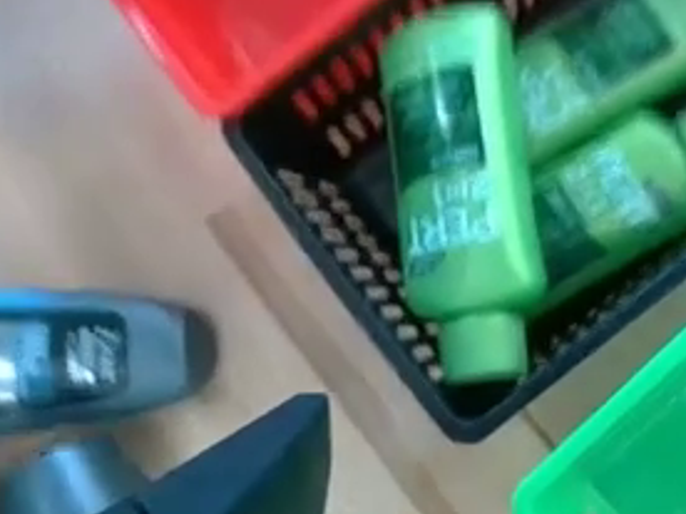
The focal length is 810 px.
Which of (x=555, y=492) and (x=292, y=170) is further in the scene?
(x=292, y=170)

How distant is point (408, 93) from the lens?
217mm

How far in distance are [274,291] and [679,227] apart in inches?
5.13

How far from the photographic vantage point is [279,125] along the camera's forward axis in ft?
0.776

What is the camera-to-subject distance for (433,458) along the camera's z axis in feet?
0.820

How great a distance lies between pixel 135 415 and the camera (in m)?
0.280

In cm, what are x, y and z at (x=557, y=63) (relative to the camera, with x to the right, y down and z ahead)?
(6.2, -5.6, 23.0)

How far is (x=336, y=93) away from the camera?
0.240 m

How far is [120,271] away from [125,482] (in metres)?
0.075

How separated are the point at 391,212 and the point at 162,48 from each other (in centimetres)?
8.3

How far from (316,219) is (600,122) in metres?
0.085

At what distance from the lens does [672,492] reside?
0.740ft

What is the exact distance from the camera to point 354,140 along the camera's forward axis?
0.261 metres

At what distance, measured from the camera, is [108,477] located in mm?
246

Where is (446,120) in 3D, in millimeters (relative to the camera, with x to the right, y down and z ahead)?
(27, -35, 210)

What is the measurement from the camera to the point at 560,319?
0.767 ft

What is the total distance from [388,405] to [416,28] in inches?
4.51

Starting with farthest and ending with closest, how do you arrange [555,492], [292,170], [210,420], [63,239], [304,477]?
[63,239]
[210,420]
[292,170]
[555,492]
[304,477]

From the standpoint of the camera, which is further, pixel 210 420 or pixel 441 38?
pixel 210 420

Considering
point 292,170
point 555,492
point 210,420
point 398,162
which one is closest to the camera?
point 555,492

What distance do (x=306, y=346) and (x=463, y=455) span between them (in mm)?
62

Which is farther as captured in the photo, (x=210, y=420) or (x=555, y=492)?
(x=210, y=420)

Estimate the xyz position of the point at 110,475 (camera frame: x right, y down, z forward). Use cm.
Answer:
(-6.6, 6.4, 24.7)
